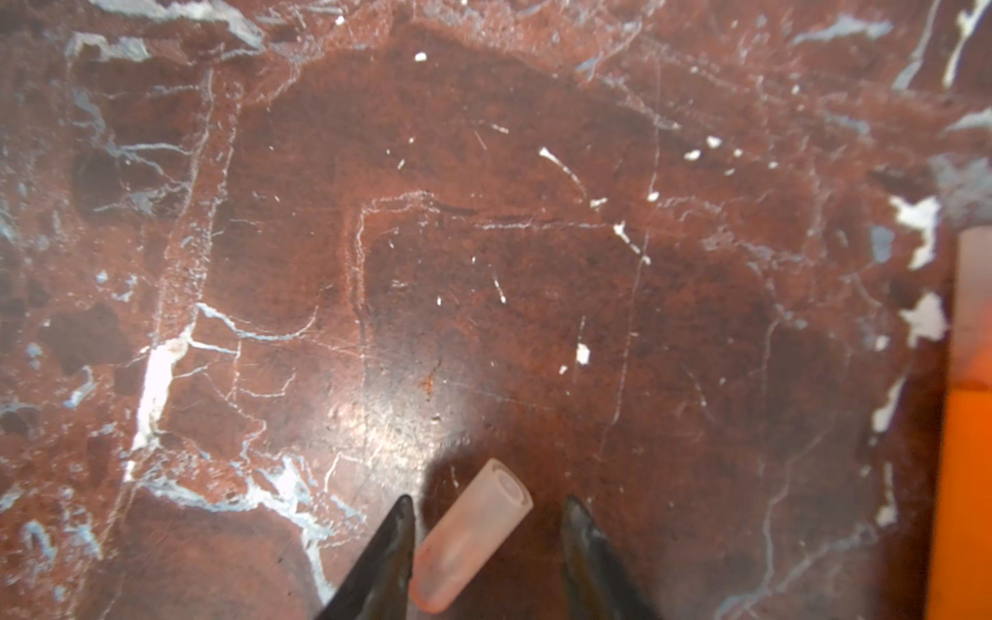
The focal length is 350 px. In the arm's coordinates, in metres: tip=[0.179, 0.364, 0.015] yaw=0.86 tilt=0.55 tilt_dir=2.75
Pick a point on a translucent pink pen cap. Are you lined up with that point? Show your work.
Translucent pink pen cap: pixel (471, 536)
Going straight down, the gripper lands at: (479, 512)
Gap right in the picture ~ -0.002 m
Gap up in the picture ~ -0.003 m
Picture right, in the arm's axes = (cos(yaw), sin(yaw)) = (cos(0.86), sin(0.86)) = (0.652, 0.758)
Picture up, in the arm's axes = (-sin(yaw), cos(yaw)) = (-0.758, 0.652)
Move = gap right * picture right + gap up * picture up = -0.002 * (0.652, 0.758) + (-0.003) * (-0.758, 0.652) = (0.001, -0.003) m
New position = tip + move = (0.179, 0.364) + (0.001, -0.003) = (0.180, 0.361) m
Length of the move = sqrt(0.001**2 + (-0.003)**2) = 0.003 m
Lined up (within 0.02 m)? 0.003 < 0.02, so yes
